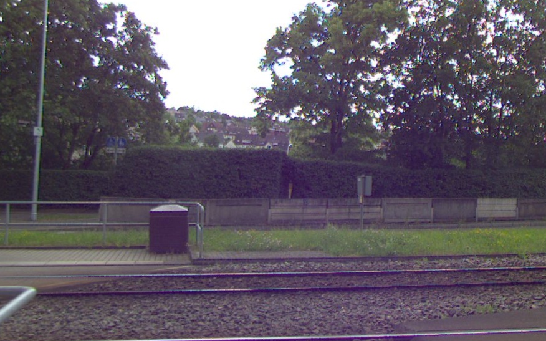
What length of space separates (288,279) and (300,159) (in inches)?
684

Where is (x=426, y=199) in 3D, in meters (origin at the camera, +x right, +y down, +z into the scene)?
(5.82, 1.05, 23.02)

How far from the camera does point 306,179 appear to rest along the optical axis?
25543mm

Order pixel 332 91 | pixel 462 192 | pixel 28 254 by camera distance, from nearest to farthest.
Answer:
pixel 28 254 < pixel 462 192 < pixel 332 91

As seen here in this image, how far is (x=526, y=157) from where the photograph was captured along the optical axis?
93.3 feet

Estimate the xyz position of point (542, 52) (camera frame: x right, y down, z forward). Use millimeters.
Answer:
(11218, -4747, 25067)

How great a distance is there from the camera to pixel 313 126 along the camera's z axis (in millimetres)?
32833

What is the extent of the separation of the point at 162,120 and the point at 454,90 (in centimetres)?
1307

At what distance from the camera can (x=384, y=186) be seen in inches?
1028

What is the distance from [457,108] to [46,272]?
20020 mm

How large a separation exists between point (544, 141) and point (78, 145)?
70.3 feet

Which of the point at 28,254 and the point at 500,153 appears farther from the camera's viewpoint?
the point at 500,153

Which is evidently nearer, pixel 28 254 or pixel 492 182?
pixel 28 254

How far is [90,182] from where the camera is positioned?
25805mm

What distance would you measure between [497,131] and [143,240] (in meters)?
18.4

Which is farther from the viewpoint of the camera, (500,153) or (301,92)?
(500,153)

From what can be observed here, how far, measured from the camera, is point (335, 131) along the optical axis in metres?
28.9

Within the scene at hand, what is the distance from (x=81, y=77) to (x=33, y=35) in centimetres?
412

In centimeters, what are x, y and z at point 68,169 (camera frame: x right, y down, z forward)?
(-849, -3, 2599)

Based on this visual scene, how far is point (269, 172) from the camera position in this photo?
25.2 m

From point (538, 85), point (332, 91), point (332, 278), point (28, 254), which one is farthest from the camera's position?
point (538, 85)

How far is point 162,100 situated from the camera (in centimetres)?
2904

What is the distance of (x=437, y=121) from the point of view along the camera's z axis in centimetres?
3085
